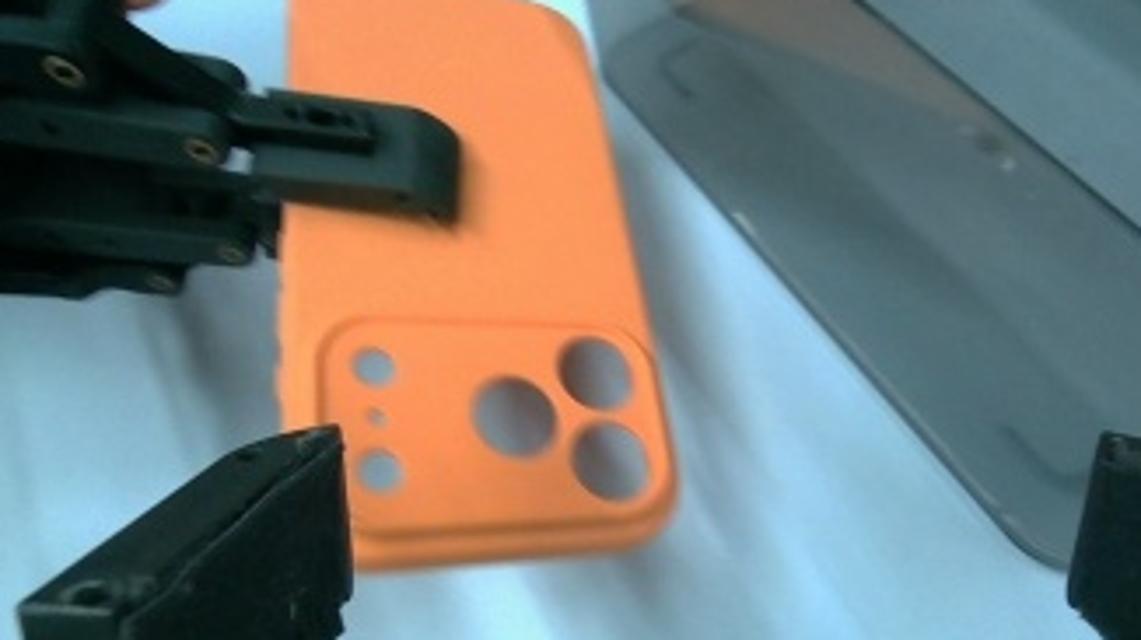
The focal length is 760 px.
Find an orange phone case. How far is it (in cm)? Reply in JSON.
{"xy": [467, 333], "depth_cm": 14.9}
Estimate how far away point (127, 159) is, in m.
0.155
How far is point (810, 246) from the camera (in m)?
0.220
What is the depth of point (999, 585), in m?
0.176
